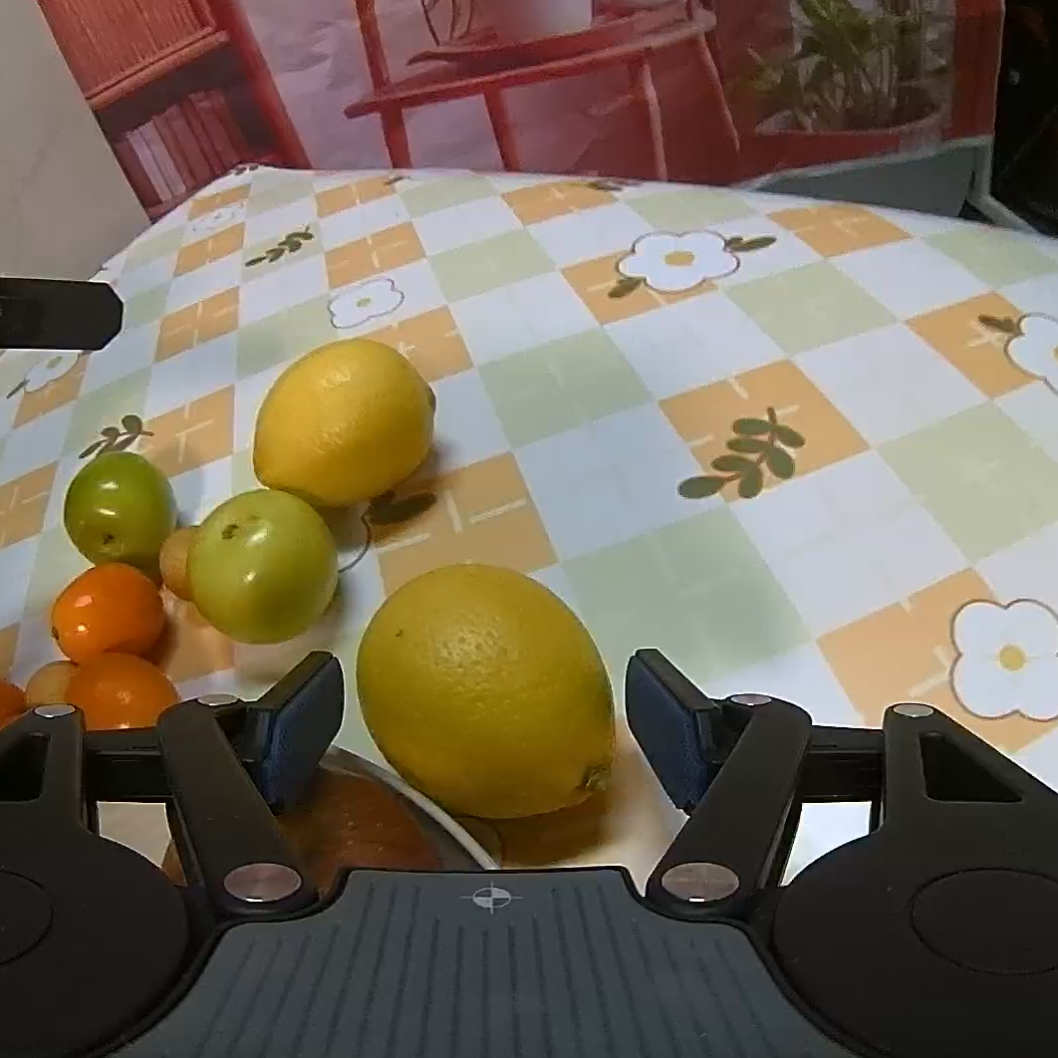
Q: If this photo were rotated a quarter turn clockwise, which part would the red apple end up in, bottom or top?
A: top
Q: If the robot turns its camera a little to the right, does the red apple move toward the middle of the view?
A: no
